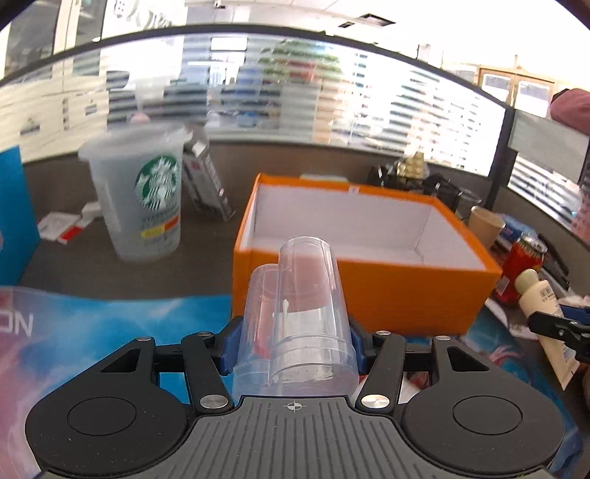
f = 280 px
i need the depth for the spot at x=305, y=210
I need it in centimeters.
41.3 centimeters

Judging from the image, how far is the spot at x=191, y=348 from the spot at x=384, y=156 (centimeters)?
54.0 centimeters

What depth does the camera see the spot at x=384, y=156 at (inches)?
20.5 inches

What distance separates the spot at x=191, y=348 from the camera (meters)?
0.087 meters

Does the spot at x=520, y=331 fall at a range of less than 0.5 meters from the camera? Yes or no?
Yes

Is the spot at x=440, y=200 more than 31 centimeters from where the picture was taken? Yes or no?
Yes

